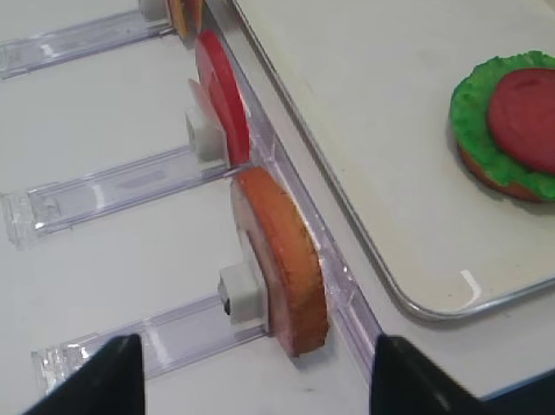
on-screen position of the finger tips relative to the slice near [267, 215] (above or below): below
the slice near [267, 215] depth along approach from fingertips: 0.135 metres
